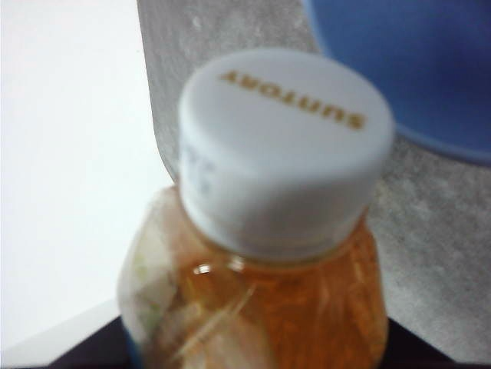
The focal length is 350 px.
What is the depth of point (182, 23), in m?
0.433
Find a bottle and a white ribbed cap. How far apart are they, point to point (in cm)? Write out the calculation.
Bottle: pixel (273, 296), depth ≈ 15.7 cm
White ribbed cap: pixel (287, 132), depth ≈ 17.8 cm
Gap in the image plane ≈ 7.7 cm
Depth gap = 17.8 - 15.7 = 2.1 cm
Straight-line distance = sqrt(gap in the image plane^2 + depth gap^2) = sqrt(7.7^2 + 2.1^2) = 8.0 cm
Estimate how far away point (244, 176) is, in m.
0.174
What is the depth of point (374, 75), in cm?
7.9
